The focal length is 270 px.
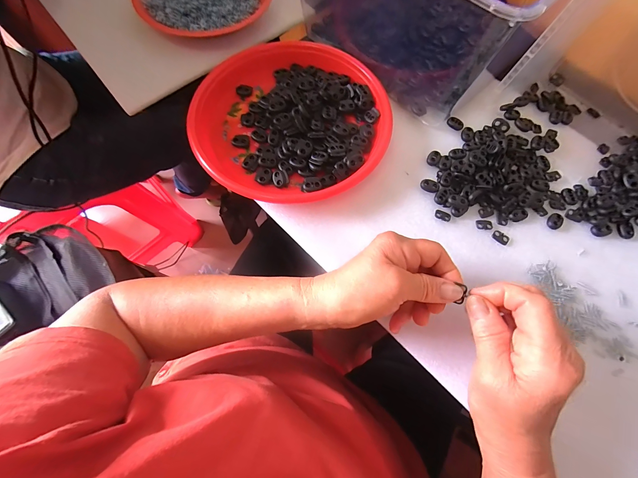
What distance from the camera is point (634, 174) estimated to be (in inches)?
12.59

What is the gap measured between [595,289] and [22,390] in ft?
1.644

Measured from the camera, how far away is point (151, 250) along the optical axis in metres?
0.939

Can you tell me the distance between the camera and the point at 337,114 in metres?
0.342

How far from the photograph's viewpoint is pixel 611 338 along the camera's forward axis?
10.82 inches

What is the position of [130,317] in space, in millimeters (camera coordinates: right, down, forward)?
(-176, 73, 250)

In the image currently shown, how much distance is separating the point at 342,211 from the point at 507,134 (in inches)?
9.81

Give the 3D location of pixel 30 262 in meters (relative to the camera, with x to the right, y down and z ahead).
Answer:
(-0.591, 0.049, 0.548)

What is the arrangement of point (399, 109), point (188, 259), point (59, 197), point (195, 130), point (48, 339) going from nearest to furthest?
point (48, 339), point (195, 130), point (399, 109), point (59, 197), point (188, 259)

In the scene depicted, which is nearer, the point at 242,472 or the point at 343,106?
the point at 242,472

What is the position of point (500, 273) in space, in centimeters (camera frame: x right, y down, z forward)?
(20.0, 3.8, 29.6)

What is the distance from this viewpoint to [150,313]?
25.2 centimetres

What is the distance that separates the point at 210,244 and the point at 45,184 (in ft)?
1.948

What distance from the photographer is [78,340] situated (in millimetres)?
212

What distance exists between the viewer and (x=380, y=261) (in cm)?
21.3

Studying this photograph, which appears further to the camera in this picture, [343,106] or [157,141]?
[157,141]

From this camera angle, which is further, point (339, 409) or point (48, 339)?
point (339, 409)

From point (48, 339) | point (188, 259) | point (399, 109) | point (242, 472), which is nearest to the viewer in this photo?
point (242, 472)

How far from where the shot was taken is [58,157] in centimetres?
52.4

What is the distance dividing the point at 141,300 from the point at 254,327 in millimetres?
114

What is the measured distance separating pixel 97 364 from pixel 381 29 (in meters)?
0.506

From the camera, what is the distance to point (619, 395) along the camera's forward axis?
0.853 feet

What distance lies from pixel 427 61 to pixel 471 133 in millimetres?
119
